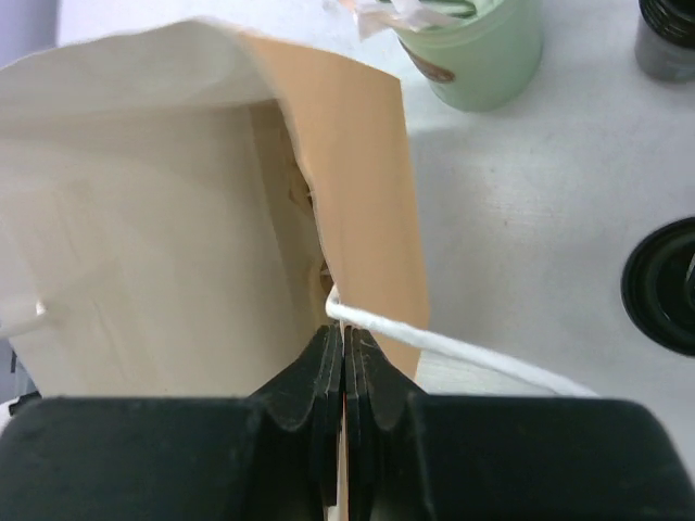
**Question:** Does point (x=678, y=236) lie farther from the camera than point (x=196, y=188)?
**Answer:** Yes.

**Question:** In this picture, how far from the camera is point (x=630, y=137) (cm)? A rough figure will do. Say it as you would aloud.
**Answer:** Thirty-five centimetres.

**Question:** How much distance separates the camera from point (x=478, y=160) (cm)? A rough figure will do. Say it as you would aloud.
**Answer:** Forty centimetres.

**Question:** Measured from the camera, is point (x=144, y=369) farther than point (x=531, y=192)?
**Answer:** No.

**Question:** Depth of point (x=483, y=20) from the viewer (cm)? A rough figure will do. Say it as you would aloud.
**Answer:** Twenty-seven centimetres.

